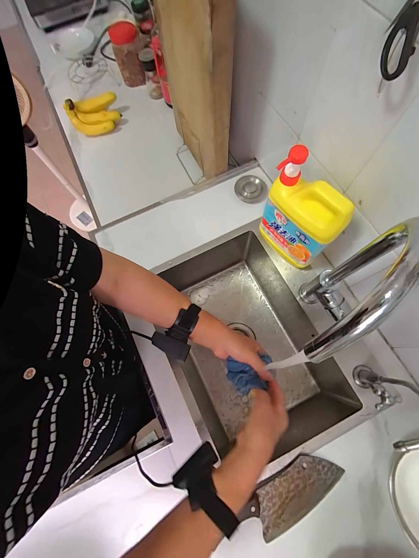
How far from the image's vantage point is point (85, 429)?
0.275m

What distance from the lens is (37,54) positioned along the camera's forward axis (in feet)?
3.284

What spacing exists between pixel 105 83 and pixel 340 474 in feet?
4.496

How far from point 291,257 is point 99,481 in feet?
1.970

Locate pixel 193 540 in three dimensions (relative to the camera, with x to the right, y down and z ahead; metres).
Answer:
(-0.019, 0.295, 0.262)

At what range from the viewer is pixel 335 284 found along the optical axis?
430 mm

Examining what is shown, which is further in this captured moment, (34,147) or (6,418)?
(34,147)

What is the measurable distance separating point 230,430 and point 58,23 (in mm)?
1713

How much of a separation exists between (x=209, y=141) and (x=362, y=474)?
778 mm

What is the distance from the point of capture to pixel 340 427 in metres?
0.459

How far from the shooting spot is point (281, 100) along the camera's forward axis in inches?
18.90

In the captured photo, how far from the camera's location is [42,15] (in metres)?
1.029

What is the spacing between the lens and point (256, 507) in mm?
418

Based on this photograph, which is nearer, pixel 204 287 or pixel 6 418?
pixel 6 418

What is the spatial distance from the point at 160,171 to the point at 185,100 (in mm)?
461

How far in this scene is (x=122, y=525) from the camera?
42.1cm

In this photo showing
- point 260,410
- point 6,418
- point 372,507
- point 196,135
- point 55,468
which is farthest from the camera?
point 196,135

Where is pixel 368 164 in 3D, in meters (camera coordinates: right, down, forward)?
(0.243, -0.175, 0.355)

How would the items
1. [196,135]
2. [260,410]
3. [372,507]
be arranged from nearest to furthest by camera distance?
[260,410], [372,507], [196,135]

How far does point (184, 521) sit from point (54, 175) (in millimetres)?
1417

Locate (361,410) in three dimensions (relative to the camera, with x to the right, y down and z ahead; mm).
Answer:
(305, 264, 465)

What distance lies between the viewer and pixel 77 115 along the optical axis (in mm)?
782
